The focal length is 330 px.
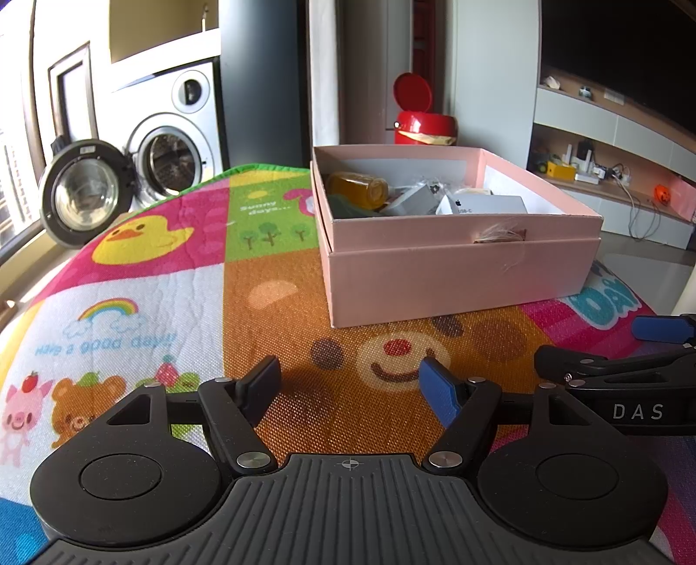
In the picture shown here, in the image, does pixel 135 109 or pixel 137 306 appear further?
pixel 135 109

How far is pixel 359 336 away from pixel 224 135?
1249 mm

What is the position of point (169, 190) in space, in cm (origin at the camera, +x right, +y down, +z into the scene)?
(-87.0, -45.9, 135.7)

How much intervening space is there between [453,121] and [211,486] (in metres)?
1.303

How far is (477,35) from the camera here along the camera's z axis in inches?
44.68

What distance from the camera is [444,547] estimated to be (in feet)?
0.121

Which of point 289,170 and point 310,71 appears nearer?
point 289,170

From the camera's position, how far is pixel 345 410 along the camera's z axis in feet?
0.485

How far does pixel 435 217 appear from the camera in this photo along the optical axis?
0.541ft

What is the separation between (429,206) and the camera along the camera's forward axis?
27.2cm

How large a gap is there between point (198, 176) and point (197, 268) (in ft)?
4.007

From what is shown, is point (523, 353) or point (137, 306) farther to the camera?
point (137, 306)

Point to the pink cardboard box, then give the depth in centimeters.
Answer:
(456,278), 18.6 centimeters

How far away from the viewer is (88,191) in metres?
1.167

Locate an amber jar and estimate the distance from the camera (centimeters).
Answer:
(358,188), 28.5 centimeters

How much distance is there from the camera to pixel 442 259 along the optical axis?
0.177 m

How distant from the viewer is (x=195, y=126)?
1109 mm

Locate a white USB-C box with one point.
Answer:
[483,204]

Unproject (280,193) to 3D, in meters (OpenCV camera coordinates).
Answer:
(-0.086, -0.114, 0.389)

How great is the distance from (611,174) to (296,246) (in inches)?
95.80
